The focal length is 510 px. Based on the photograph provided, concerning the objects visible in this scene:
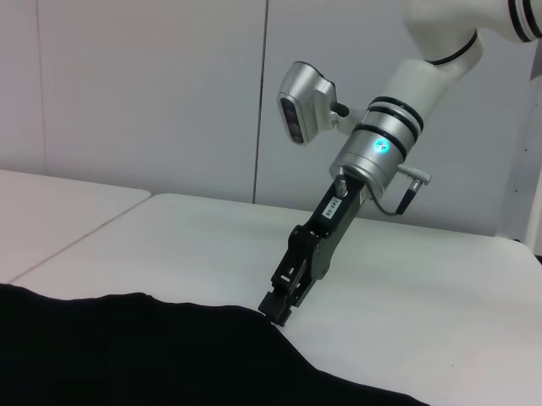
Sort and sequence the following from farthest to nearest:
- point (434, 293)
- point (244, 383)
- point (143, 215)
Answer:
point (143, 215) > point (434, 293) > point (244, 383)

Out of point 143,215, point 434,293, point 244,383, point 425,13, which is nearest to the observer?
point 244,383

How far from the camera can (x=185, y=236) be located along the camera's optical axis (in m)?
0.696

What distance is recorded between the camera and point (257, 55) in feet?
2.653

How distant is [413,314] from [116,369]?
0.302 m

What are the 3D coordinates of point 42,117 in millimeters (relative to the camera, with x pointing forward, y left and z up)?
(903, 385, 153)

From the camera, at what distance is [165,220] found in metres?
0.751

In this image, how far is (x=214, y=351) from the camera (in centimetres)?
41.8

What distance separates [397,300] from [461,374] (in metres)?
0.129

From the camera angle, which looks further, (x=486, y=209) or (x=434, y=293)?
(x=486, y=209)

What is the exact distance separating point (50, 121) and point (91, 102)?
3.35 inches

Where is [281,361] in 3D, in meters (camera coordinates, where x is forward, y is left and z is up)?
(0.406, -0.013, -0.122)

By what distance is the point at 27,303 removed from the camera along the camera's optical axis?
48.7 cm

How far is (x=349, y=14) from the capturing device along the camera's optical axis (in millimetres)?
767

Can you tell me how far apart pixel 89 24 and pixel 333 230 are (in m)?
0.607

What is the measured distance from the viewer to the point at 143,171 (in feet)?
2.956

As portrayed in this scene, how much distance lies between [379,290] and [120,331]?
0.289 metres

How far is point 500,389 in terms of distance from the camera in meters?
0.426

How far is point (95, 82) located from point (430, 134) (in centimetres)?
55.1

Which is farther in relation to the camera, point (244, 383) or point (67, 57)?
point (67, 57)

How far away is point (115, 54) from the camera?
851 mm

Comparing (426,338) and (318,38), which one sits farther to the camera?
(318,38)

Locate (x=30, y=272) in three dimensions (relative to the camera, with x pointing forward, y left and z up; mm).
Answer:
(561, 252, -72)
